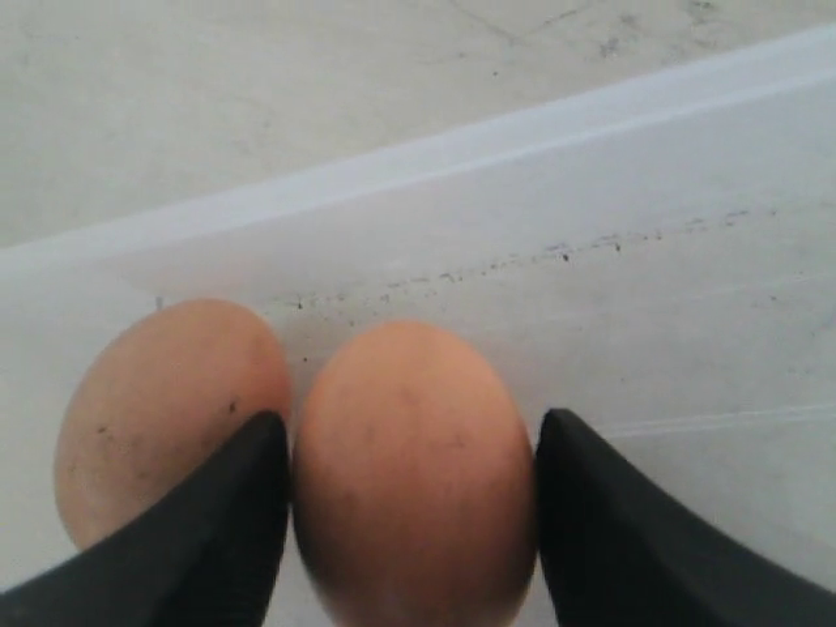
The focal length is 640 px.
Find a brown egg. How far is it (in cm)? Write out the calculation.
Position in the image: (413, 466)
Edge pixels: (294, 474), (532, 474)
Span in pixels = 532 - 294 = 238 px
Physical span ≈ 3.9 cm
Depth = focal length · physical span / span in pixels = 640 · 3.9 / 238 = 10.5 cm
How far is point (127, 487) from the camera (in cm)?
10.9
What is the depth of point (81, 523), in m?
0.11
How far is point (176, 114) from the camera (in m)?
0.18
